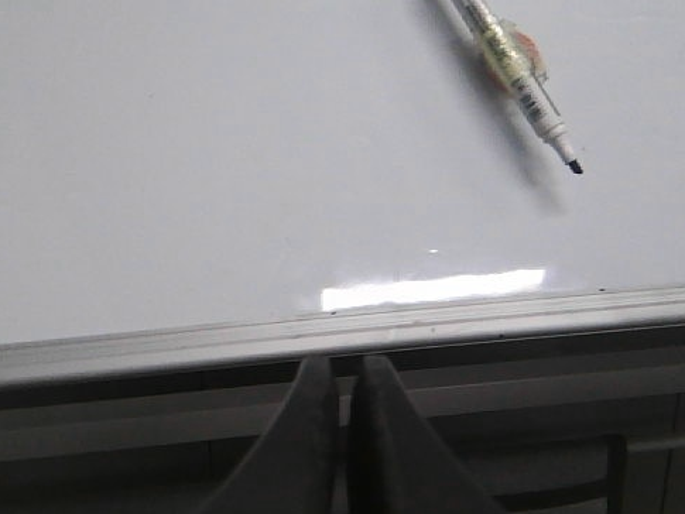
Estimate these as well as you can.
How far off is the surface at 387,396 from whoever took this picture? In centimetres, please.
10

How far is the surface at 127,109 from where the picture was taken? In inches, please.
14

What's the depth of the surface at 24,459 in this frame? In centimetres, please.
38

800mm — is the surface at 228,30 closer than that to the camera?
yes

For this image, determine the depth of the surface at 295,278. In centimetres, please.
34

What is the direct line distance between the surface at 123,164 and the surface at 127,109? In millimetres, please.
29

